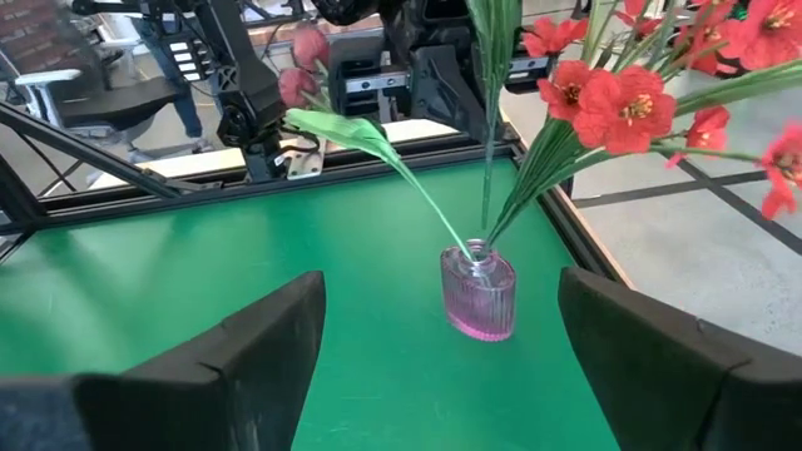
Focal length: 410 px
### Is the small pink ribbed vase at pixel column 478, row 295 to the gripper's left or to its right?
From what I can see, right.

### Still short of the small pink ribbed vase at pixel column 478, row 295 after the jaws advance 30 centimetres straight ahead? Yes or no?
no

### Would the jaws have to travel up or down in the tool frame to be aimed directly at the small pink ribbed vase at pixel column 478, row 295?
Move down.

